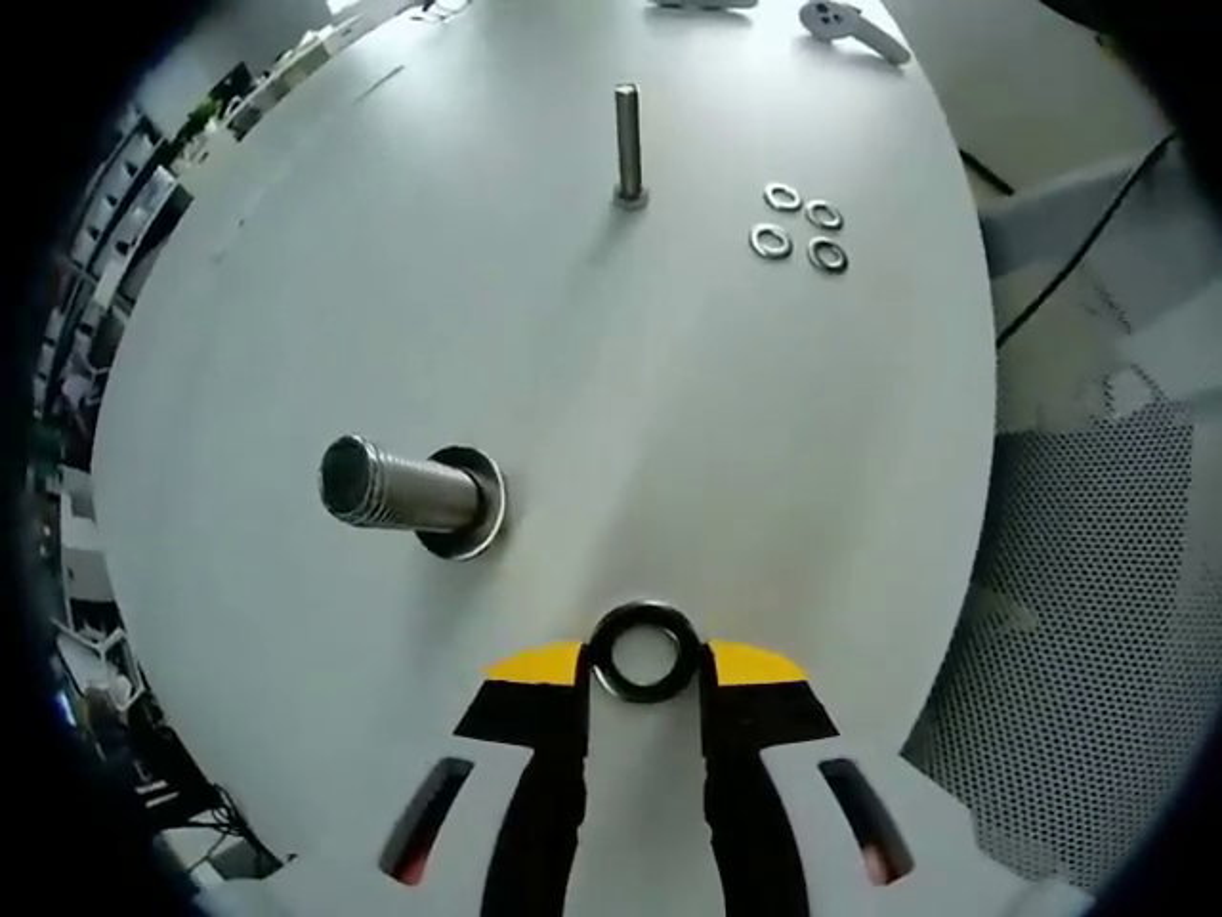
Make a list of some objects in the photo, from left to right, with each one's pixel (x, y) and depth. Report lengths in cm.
thin metal bolt: [361, 482]; 6.7 cm
thin metal bolt: [631, 191]; 14.5 cm
small metal washer: [770, 241]; 14.8 cm
small metal washer: [783, 197]; 15.3 cm
small metal washer: [820, 213]; 15.1 cm
small metal washer: [825, 255]; 14.7 cm

